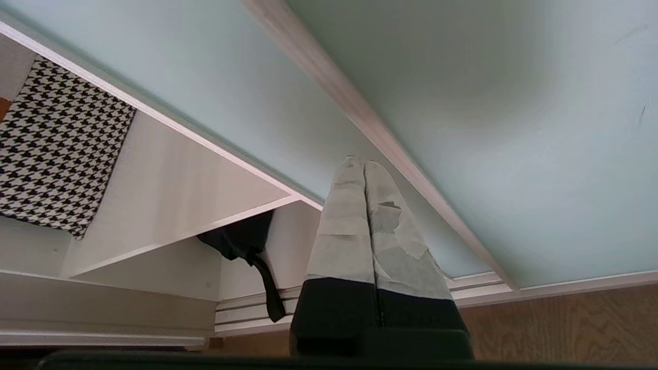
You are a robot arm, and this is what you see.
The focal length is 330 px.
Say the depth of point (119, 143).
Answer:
81.2 centimeters
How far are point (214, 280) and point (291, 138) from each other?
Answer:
101.5 centimeters
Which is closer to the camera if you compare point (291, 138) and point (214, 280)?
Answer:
point (291, 138)
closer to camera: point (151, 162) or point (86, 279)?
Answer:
point (151, 162)
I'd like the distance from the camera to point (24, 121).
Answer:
65.9 centimeters
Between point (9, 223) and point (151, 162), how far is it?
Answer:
34.0 centimeters
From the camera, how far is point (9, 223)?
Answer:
69.6 centimeters
